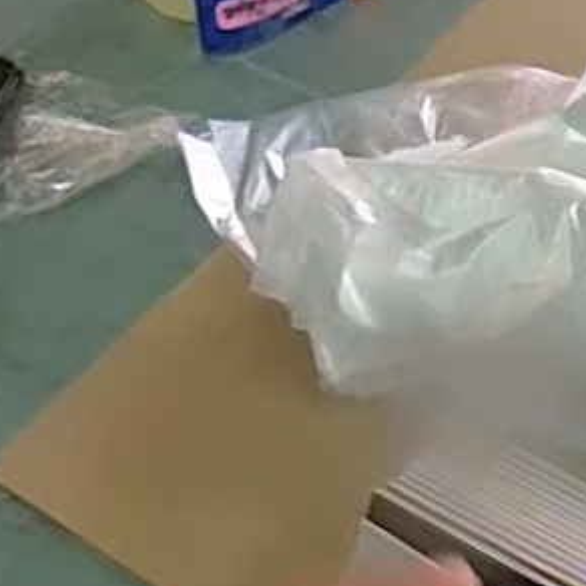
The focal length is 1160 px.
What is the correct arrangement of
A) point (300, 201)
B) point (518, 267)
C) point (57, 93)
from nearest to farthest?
1. point (518, 267)
2. point (300, 201)
3. point (57, 93)

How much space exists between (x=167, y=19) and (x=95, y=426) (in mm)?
300

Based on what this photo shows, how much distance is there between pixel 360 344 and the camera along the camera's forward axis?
0.521 m

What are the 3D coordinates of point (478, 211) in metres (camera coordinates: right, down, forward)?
(0.078, -0.034, 0.482)

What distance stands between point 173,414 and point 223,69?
260mm

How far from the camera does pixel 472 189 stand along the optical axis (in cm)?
49.0

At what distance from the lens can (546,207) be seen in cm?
46.7

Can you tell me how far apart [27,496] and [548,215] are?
0.264 m

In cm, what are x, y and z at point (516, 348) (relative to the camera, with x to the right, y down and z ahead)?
(9.1, 2.2, 46.9)

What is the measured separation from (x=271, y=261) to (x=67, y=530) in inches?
5.92

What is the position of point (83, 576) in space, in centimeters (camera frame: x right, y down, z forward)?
(-9.0, 12.2, 53.1)

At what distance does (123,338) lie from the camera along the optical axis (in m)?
0.592

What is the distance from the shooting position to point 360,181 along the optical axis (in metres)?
0.509

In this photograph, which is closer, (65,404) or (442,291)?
(442,291)

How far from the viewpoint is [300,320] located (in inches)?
20.45

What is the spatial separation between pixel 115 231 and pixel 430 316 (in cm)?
21.3

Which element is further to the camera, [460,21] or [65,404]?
[460,21]

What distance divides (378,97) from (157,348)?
211mm

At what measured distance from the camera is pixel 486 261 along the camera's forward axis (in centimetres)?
47.6

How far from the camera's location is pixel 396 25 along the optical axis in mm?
774

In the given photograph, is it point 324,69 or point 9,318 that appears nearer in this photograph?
point 9,318

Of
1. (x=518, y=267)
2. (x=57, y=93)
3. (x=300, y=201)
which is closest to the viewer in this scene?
(x=518, y=267)

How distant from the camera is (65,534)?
0.538 meters
